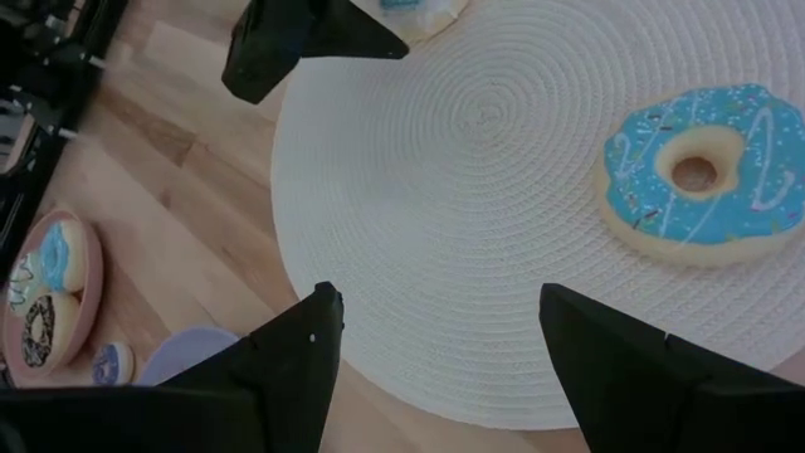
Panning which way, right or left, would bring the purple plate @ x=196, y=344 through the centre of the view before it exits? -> left
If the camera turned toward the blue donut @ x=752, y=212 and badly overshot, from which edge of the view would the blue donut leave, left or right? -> left
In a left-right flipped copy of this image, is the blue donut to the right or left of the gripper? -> left
